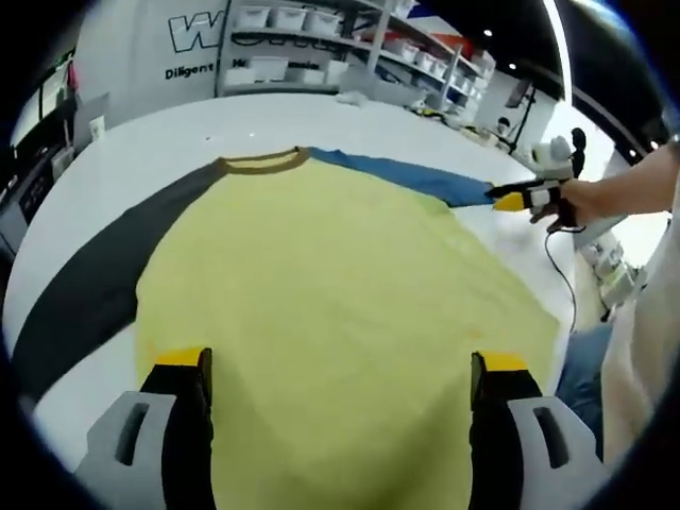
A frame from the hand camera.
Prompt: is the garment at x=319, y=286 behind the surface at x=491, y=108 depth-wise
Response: No.

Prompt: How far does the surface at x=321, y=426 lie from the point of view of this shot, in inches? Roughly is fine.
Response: 4

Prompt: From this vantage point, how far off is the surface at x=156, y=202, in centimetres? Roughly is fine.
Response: 18

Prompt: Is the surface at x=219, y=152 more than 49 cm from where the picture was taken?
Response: No.

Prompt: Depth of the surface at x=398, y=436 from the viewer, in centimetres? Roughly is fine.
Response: 10

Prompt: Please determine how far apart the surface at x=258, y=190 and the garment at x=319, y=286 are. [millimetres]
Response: 135

